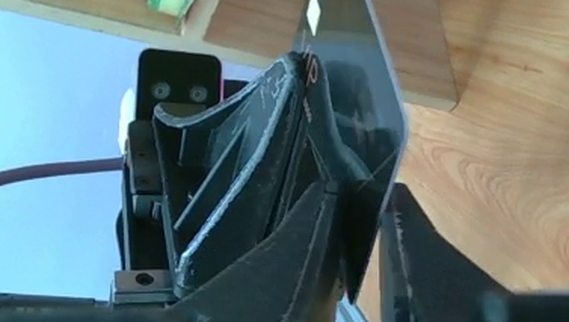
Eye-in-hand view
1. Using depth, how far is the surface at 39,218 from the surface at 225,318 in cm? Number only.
65.7
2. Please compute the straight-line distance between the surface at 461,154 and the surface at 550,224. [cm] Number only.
11.5
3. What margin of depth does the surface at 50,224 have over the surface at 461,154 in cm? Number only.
22.0
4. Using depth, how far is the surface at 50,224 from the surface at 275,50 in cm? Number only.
36.5
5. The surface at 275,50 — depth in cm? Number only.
44.9
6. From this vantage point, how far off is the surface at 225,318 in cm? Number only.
7.9
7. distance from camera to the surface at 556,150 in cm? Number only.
37.6
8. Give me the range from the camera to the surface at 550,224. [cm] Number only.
37.0
